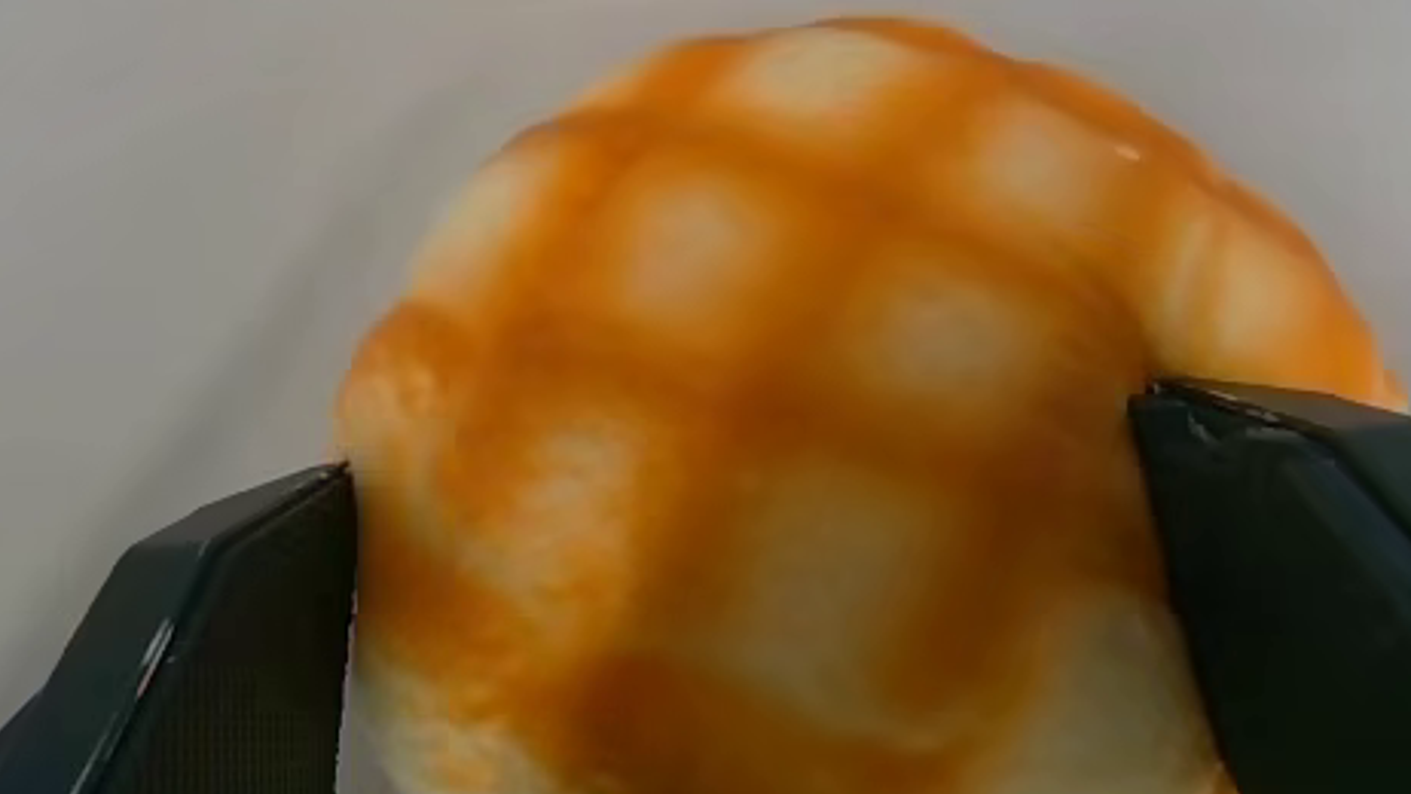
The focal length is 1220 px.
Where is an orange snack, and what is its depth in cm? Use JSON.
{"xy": [820, 496], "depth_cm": 8.1}
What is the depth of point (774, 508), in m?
0.080
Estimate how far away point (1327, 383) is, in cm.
9.4
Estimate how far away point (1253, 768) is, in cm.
8.0
